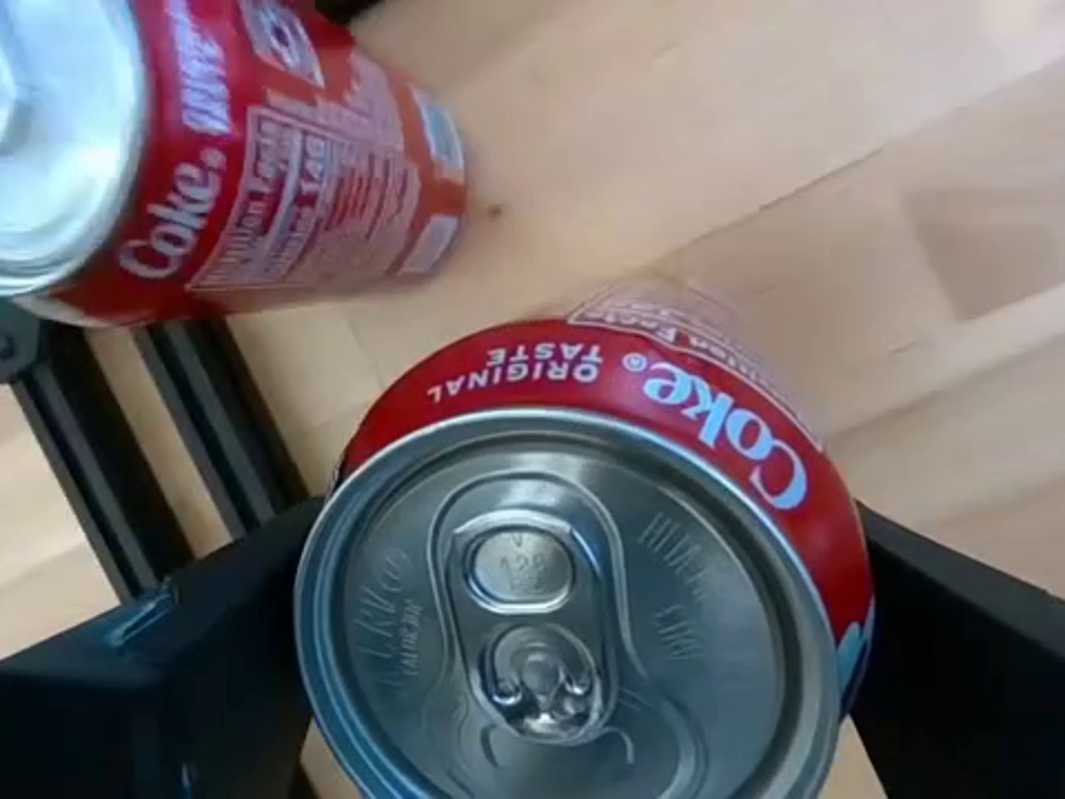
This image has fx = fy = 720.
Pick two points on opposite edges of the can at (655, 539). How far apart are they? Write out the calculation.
Actual span ≈ 5.5 cm
Edges: (311, 539), (861, 539)
Apparent span = 861 - 311 = 550 px
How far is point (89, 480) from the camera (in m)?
0.23
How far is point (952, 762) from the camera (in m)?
0.07
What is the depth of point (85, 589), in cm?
25.7
